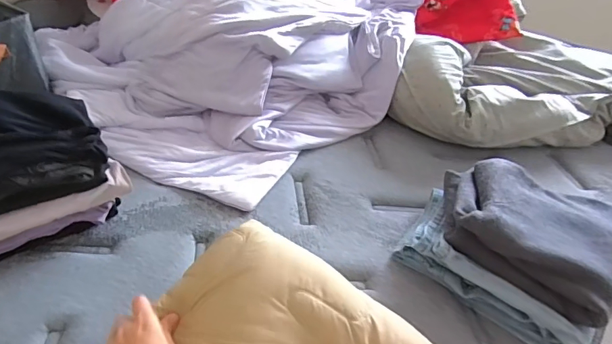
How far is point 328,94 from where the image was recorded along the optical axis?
103.9cm

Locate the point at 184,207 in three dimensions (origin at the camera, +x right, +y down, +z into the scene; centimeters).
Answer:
(-20.5, 5.9, 74.5)

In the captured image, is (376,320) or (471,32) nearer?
(376,320)

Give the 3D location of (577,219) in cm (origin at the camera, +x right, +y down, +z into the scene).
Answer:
(38.0, 6.5, 68.1)

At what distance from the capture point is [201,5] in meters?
0.991

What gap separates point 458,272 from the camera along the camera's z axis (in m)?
0.632

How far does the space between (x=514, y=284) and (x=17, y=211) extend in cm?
65.6

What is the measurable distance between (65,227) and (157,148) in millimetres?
253

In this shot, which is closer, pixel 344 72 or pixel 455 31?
pixel 344 72

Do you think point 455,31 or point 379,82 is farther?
point 455,31

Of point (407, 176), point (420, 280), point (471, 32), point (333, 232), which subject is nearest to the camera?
point (420, 280)

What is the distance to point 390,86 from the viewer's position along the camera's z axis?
1.003 meters

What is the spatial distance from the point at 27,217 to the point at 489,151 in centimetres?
87.7

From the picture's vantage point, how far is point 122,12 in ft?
3.455

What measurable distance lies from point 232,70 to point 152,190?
1.014 ft

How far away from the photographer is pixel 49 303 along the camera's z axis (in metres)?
0.559

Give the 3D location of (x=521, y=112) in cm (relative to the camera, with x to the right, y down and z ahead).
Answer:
(42.7, -12.1, 94.0)

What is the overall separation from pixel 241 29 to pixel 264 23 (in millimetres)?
53

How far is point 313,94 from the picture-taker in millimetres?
1017

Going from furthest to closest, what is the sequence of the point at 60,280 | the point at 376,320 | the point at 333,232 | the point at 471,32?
the point at 471,32, the point at 333,232, the point at 60,280, the point at 376,320

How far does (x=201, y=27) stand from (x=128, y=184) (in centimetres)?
43.9

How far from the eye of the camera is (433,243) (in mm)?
641

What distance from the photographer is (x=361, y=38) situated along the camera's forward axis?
1.085 metres
